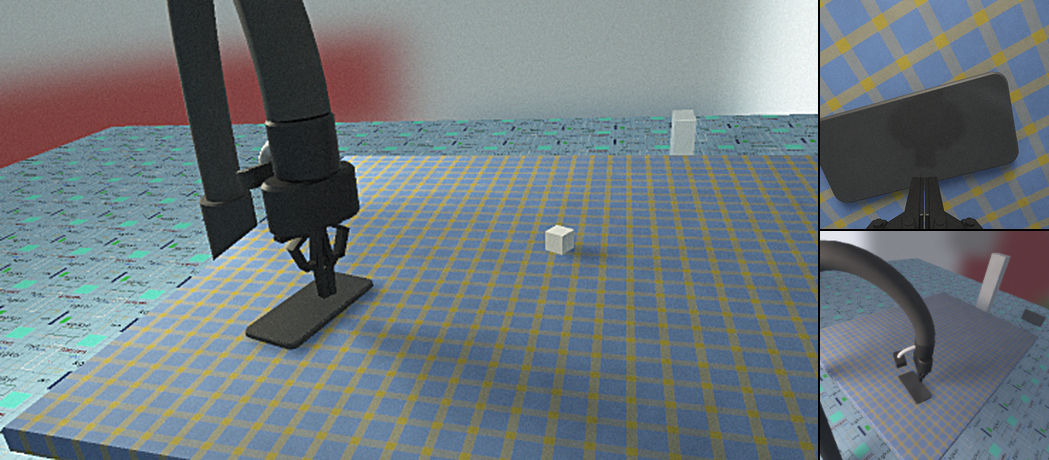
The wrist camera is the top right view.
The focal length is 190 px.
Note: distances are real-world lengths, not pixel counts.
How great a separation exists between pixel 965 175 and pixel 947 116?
0.06 meters

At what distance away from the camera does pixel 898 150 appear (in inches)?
5.77

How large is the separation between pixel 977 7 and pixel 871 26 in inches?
3.00

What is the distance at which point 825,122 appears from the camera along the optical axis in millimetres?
139

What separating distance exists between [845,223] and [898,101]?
0.13m

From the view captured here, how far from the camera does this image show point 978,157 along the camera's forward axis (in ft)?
0.49

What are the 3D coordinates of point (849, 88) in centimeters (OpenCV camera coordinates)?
(-6.5, -2.0, 14.1)

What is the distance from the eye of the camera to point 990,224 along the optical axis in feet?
0.58

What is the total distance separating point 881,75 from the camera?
0.14m

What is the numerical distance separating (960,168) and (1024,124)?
2.52 inches

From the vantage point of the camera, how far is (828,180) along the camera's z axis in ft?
0.50

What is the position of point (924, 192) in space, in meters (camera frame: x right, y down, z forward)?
(-0.009, 0.071, 0.167)

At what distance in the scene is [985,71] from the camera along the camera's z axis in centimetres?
14.2

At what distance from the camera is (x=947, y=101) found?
0.14 meters

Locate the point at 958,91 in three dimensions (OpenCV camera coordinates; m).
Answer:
(0.018, -0.017, 0.137)

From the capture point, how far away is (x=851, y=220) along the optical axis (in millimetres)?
172
